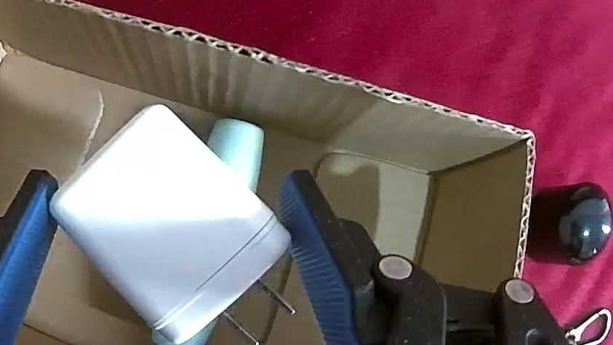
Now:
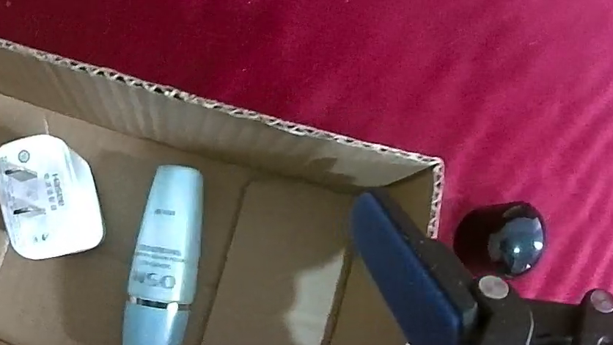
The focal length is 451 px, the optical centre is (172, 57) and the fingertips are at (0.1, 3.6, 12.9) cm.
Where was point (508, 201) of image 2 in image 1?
[573, 183]
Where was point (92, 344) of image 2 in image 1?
[142, 335]
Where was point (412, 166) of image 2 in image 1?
[505, 139]
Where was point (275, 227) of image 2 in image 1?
[349, 207]
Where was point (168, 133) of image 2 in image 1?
[241, 105]
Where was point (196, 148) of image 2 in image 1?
[269, 121]
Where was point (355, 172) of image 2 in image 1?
[441, 146]
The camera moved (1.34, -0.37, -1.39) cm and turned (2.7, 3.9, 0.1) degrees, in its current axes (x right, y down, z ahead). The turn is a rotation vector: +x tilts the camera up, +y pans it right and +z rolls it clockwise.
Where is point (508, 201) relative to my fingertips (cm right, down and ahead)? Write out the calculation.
Match in image 1: (573, 183)
Lens distortion: too large to triangulate
Estimated depth ≈ 18.2 cm
Right of the camera ≈ 18.0 cm
Down from the camera ≈ 7.7 cm
Offset = (right, down, depth) - fingertips = (18.0, 7.7, 18.2) - (0.1, 3.6, 12.9) = (17.9, 4.1, 5.3) cm
Would the fingertips close on that exact spot? no
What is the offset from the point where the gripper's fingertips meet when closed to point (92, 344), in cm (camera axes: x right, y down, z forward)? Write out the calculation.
Match in image 1: (142, 335)
Lens distortion: too large to triangulate
Estimated depth ≈ 17.0 cm
Right of the camera ≈ -3.6 cm
Down from the camera ≈ 12.9 cm
Offset = (right, down, depth) - fingertips = (-3.6, 12.9, 17.0) - (0.1, 3.6, 12.9) = (-3.7, 9.3, 4.1) cm
Would the fingertips close on that exact spot? no
